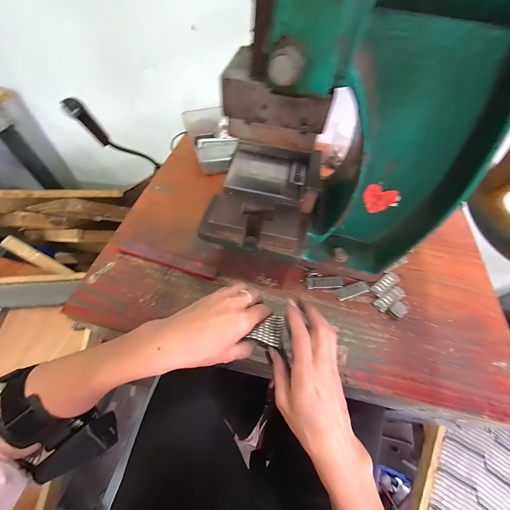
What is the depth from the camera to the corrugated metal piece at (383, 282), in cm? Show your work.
Edge pixels: (374, 294), (395, 274)
Real span parallel to the image plane ≈ 4.4 cm
Span in the image = √((395 - 374)² + (294 - 274)²) = 29 px
Focal length ≈ 240 px
Depth = focal length × real span / span in the image = 240 × 4.4 / 29 = 36.4 cm
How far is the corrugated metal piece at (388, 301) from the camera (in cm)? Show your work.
Edge pixels: (376, 307), (401, 288)
Real span parallel to the image plane ≈ 4.5 cm
Span in the image = √((401 - 376)² + (307 - 288)²) = 31 px
Depth = focal length × real span / span in the image = 240 × 4.5 / 31 = 34.8 cm
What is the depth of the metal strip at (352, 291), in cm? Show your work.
Edge pixels: (336, 296), (369, 284)
Real span parallel to the image plane ≈ 5.2 cm
Span in the image = √((369 - 336)² + (296 - 284)²) = 35 px
Depth = focal length × real span / span in the image = 240 × 5.2 / 35 = 35.7 cm
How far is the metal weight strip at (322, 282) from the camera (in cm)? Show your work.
Edge pixels: (305, 283), (343, 282)
Real span parallel to the image plane ≈ 5.6 cm
Span in the image = √((343 - 305)² + (283 - 282)²) = 38 px
Depth = focal length × real span / span in the image = 240 × 5.6 / 38 = 35.4 cm
